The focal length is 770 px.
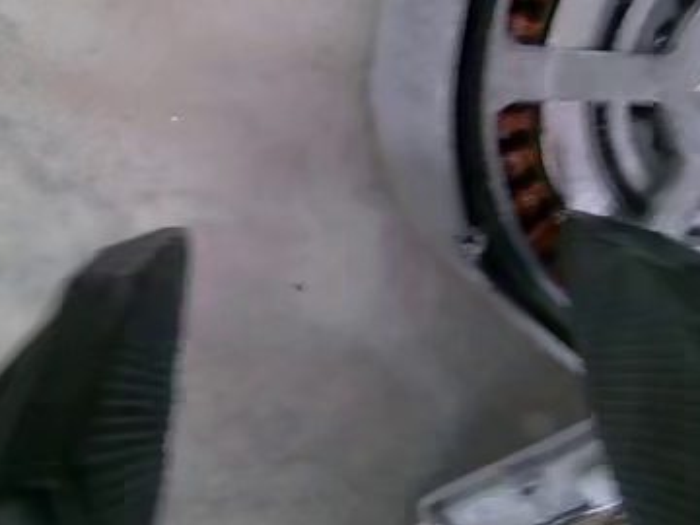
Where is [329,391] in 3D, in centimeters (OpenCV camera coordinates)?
(-0.4, 2.5, 15.2)

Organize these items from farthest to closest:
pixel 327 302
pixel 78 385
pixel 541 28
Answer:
pixel 327 302, pixel 541 28, pixel 78 385

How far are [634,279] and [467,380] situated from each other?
76 mm

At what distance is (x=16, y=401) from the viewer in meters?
0.067

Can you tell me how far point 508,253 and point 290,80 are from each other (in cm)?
4.5

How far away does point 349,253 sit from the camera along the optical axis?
0.141 meters

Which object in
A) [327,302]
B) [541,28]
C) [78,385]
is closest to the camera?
[78,385]

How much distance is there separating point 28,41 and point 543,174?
82 millimetres

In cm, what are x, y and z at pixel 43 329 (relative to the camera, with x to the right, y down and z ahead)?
(-3.0, 0.7, 7.5)

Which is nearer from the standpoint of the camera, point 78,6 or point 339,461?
point 78,6

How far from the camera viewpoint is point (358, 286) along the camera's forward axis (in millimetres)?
144

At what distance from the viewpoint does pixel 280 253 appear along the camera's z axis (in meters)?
0.139

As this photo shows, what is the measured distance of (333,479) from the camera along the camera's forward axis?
0.159 metres

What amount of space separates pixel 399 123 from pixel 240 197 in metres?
0.032

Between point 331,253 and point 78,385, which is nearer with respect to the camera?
point 78,385

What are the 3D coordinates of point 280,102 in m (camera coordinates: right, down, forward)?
(-0.012, -0.027, 0.128)

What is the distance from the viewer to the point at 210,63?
123 mm

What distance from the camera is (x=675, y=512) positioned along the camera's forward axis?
0.077 metres

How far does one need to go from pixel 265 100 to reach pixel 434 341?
2.27 inches

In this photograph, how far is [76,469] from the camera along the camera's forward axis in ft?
0.209

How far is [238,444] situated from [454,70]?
0.274 feet

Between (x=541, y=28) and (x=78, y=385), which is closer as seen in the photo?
(x=78, y=385)

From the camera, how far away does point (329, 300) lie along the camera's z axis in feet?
0.475
